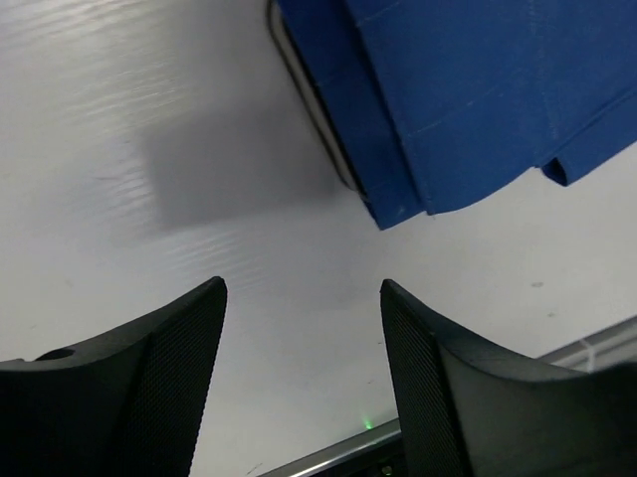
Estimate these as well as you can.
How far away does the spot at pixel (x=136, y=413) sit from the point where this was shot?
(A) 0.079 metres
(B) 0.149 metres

A

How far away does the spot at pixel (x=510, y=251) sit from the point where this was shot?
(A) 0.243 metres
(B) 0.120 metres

A

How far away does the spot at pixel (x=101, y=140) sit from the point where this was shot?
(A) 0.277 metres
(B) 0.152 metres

B

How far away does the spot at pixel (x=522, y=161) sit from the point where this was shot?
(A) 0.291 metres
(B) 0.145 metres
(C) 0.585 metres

B

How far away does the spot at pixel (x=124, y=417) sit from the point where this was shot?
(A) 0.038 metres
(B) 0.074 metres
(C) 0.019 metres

B

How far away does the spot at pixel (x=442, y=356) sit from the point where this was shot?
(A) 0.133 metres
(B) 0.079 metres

B

